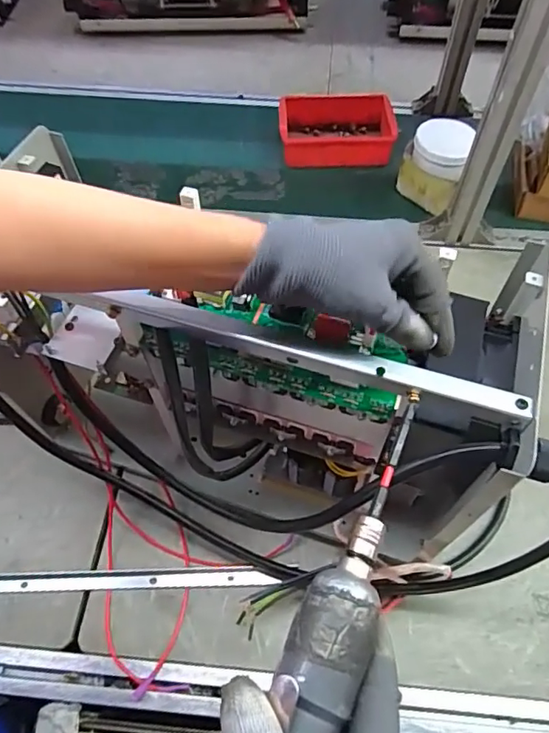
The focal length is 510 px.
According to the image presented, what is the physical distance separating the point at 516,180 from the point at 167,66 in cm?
75.6

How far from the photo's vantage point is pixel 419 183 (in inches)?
32.49

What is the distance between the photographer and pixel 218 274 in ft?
1.01

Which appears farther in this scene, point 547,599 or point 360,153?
point 360,153

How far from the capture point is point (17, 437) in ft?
2.13

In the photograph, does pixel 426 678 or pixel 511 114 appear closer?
pixel 426 678

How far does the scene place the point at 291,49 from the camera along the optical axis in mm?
1130

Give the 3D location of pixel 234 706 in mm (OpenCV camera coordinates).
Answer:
(-16, 145, 224)

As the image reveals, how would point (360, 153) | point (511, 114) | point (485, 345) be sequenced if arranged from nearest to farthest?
point (485, 345) → point (511, 114) → point (360, 153)

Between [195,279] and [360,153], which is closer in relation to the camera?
[195,279]

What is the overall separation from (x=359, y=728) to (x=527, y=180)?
0.85m

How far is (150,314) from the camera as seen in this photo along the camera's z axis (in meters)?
0.37

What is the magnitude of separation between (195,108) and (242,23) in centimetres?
29.1

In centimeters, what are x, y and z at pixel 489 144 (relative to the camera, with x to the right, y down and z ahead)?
(28.2, -29.0, 65.5)

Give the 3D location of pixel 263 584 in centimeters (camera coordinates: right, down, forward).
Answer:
(-1.0, 23.0, 55.0)

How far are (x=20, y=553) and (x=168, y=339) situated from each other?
0.35 metres

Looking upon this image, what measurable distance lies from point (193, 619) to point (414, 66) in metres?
1.09

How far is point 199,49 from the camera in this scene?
1114mm

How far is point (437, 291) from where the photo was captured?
32.8 centimetres

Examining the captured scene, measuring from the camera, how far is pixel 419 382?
0.33 metres

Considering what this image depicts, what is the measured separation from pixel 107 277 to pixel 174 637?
397mm

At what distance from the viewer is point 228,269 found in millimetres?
306

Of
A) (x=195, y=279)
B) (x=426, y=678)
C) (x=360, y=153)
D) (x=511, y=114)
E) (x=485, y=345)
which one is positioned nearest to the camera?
(x=195, y=279)
